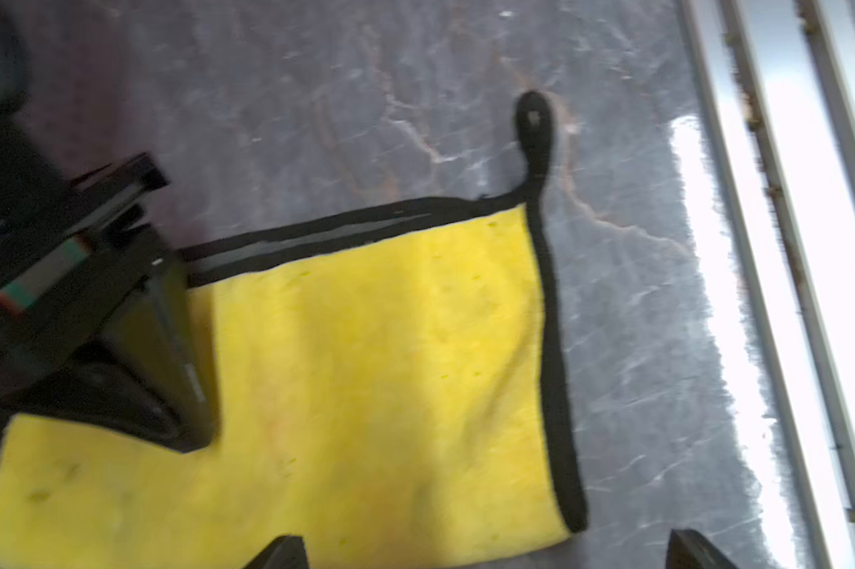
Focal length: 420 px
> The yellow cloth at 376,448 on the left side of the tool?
yes
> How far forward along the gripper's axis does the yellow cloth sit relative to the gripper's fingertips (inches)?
3.1 in
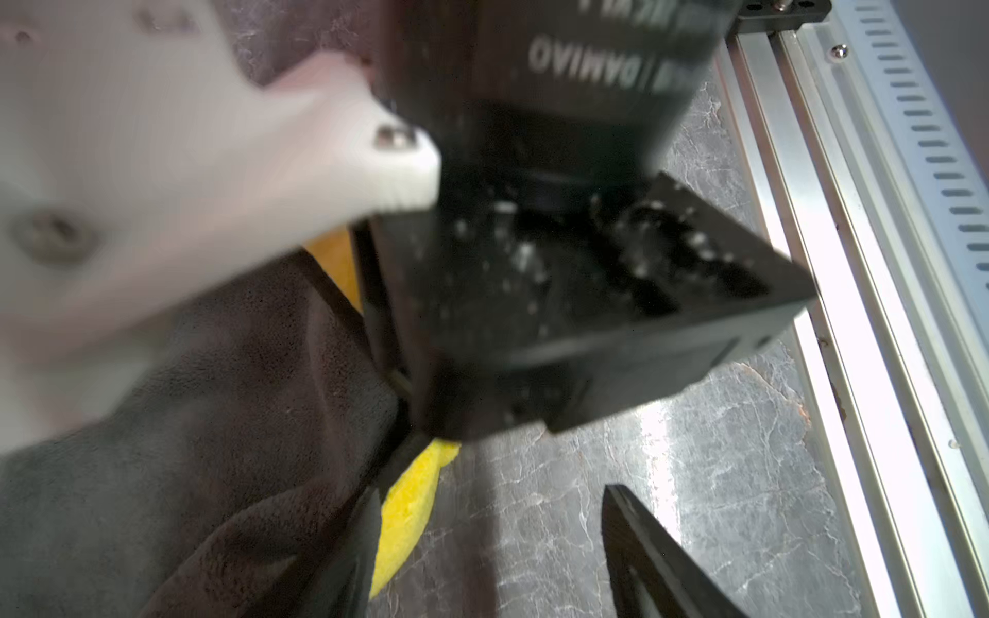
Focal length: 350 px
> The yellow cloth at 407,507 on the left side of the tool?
yes
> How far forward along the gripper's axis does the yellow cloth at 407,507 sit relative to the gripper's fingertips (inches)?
0.6 in
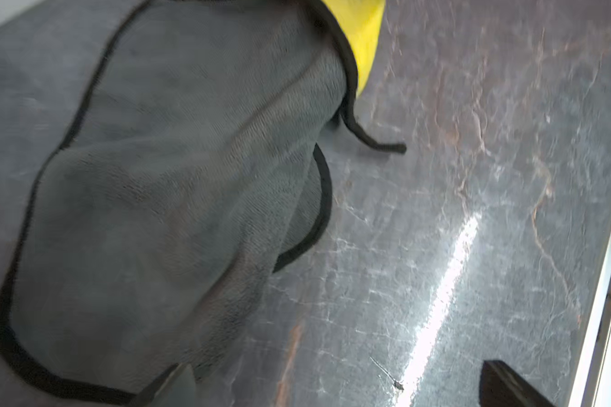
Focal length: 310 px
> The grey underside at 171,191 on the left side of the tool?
yes
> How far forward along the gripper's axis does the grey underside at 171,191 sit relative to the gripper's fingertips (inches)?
4.9 in
